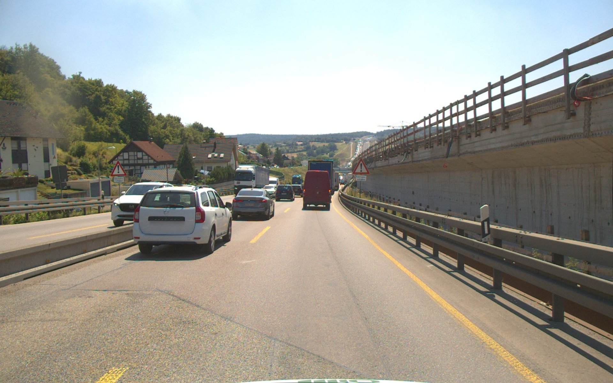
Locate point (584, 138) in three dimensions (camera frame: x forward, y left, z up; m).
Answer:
(12.73, -6.74, 1.18)

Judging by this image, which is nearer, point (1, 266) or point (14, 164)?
point (1, 266)

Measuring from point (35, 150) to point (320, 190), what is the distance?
5121 cm

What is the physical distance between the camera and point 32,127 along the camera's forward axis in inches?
2770

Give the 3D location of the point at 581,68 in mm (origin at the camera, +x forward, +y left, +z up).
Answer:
(12562, -6575, 2779)

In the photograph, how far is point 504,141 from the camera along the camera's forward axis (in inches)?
687

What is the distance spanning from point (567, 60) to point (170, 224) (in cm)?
1037

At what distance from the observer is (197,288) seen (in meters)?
7.77

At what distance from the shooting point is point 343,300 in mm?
7131

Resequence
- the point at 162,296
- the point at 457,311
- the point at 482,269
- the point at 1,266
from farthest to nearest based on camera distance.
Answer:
the point at 482,269 → the point at 1,266 → the point at 162,296 → the point at 457,311

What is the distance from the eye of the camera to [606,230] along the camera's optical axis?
13.5m

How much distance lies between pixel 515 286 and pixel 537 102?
792 centimetres

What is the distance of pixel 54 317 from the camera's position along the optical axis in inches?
236

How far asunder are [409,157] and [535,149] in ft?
57.1

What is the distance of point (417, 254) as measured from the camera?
40.3ft

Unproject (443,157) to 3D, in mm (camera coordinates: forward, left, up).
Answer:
(24940, -6392, 1413)

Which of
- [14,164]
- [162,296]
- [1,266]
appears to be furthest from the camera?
[14,164]

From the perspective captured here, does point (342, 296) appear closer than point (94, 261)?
Yes

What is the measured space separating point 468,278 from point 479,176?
1491 cm

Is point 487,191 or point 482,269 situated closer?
point 482,269

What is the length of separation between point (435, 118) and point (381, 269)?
16.9 metres

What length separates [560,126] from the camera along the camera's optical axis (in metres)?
13.7

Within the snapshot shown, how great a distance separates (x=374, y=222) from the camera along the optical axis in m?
23.6
